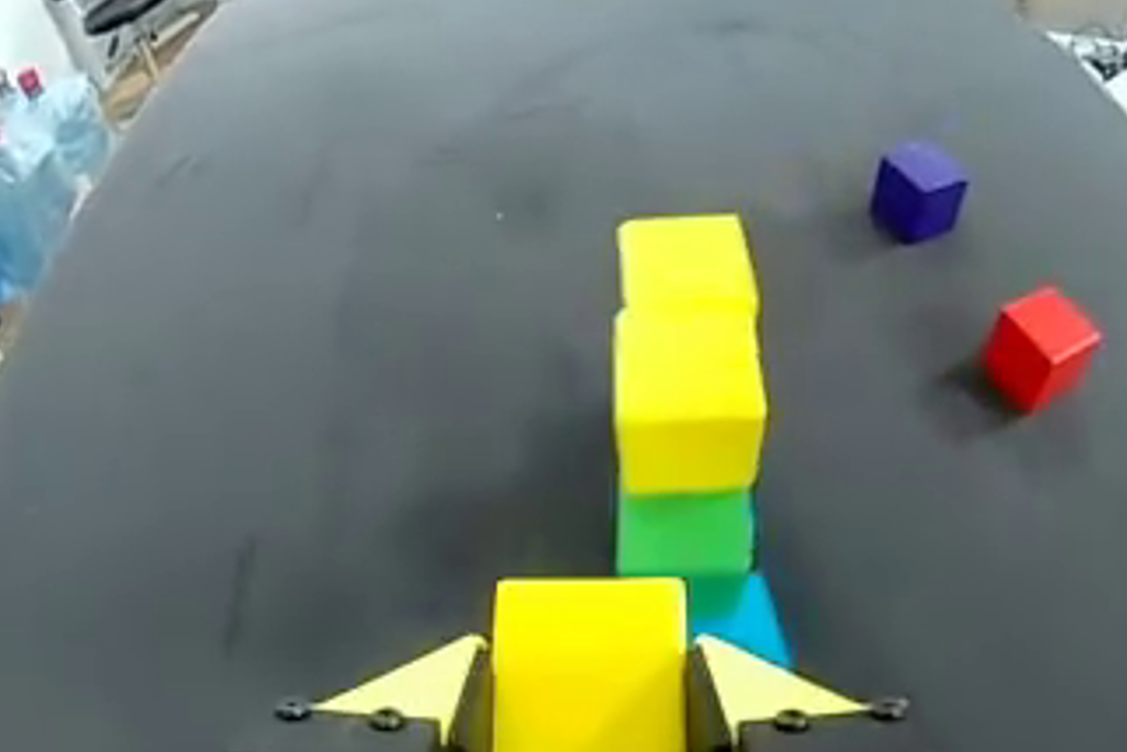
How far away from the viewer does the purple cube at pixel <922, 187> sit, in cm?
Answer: That's 27.9 centimeters.
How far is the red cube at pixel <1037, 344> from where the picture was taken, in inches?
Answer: About 8.8 inches.
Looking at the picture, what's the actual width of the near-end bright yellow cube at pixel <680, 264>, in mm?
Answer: I'd estimate 31 millimeters.
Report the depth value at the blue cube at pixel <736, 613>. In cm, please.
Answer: 17.6 centimeters from the camera.
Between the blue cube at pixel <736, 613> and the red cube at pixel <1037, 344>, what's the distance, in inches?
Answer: roughly 5.8 inches
